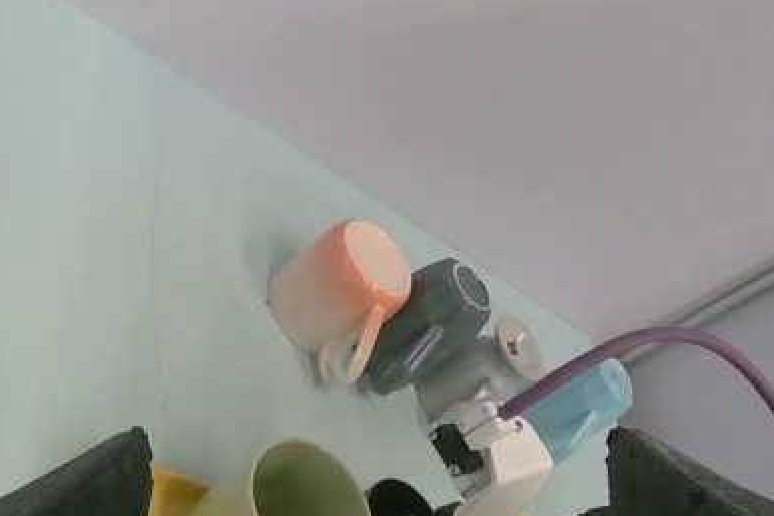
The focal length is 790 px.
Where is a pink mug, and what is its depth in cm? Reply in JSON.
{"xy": [335, 294], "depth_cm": 60.1}
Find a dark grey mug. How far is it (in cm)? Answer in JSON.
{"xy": [444, 316], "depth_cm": 64.2}
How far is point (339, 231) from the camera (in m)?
0.607
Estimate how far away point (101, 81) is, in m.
0.621
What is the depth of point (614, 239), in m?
0.947
